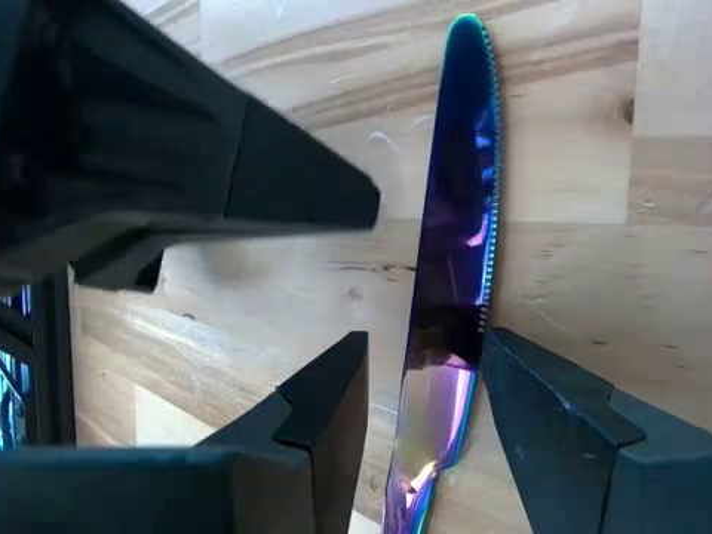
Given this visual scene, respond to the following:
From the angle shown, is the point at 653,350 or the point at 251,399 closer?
the point at 653,350

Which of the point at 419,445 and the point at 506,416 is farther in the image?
the point at 419,445

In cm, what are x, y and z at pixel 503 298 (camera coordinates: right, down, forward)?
(3.2, 0.7, 10.3)

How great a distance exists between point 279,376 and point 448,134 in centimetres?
10.1

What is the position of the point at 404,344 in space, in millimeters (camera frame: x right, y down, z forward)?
(13, 20, 125)

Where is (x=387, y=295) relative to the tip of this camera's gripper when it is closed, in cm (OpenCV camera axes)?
(-1.0, -1.2, 2.0)

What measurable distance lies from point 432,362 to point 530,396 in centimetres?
3.8

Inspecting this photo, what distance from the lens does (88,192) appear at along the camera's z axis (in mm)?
90

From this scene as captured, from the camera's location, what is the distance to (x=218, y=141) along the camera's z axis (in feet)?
0.326

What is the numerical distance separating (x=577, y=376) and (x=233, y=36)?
0.517ft

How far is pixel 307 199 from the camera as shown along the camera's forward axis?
0.347 feet

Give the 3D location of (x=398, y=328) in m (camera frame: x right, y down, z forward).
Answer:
(0.011, 0.016, 0.126)

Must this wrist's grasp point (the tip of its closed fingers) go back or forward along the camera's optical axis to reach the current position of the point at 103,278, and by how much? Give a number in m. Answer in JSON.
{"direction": "forward", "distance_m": 0.026}

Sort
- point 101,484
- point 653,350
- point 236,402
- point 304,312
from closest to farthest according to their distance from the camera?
point 101,484
point 653,350
point 304,312
point 236,402

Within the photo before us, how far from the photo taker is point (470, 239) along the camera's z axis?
0.344 ft

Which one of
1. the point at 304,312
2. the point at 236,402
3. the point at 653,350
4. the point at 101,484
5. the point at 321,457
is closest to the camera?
the point at 101,484

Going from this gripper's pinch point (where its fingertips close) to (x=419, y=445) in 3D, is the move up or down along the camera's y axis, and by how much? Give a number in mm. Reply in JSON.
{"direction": "down", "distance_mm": 25}

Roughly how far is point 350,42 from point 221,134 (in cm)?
5.3

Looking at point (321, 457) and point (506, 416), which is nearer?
point (321, 457)

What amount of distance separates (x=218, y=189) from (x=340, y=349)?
0.041 m

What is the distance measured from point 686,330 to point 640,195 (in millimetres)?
25

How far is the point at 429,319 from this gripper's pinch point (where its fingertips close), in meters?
0.009

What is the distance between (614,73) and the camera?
0.084 m

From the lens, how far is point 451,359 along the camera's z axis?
4.36 inches

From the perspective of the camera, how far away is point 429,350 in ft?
0.377

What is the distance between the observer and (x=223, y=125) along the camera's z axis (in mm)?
100

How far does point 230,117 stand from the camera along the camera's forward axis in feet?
0.328
